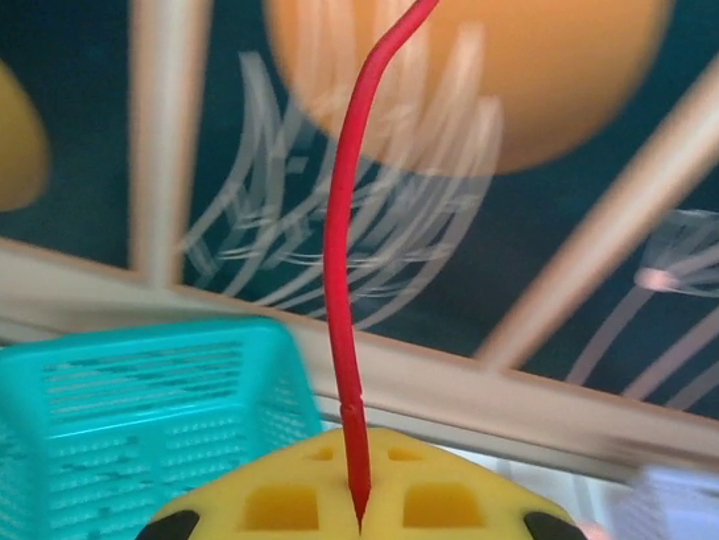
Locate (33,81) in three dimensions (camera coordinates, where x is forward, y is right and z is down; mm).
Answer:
(355, -227, -131)

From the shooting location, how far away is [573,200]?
0.39 metres

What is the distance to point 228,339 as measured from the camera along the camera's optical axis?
0.49 meters

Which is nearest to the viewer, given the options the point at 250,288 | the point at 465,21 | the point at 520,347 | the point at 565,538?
the point at 565,538

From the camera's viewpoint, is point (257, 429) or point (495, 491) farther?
point (257, 429)

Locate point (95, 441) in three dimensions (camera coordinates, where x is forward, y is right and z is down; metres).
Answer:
(0.480, -0.245, 0.159)

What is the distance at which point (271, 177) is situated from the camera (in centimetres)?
40.0

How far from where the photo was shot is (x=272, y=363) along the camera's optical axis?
0.51m

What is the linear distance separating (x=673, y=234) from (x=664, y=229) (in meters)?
0.01

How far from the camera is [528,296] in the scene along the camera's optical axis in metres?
0.47

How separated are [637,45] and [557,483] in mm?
492

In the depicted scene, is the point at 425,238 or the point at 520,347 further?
the point at 520,347

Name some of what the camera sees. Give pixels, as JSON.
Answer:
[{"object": "red cable", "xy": [337, 262]}]

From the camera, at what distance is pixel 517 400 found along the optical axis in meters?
0.59

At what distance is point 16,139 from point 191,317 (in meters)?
0.22

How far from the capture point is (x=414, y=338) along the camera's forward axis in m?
0.53

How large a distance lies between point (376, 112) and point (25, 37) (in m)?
0.23

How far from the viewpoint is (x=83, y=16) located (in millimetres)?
321
